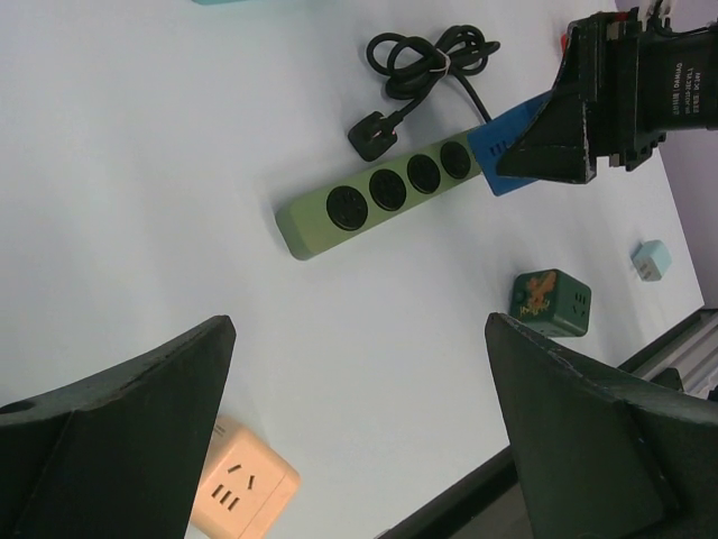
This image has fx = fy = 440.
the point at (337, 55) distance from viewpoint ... 0.405 metres
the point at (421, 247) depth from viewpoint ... 0.422 metres
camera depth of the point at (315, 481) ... 0.338 metres
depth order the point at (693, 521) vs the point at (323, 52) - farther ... The point at (323, 52)
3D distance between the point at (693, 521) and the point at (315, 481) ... 0.315 metres
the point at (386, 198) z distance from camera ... 0.373 metres
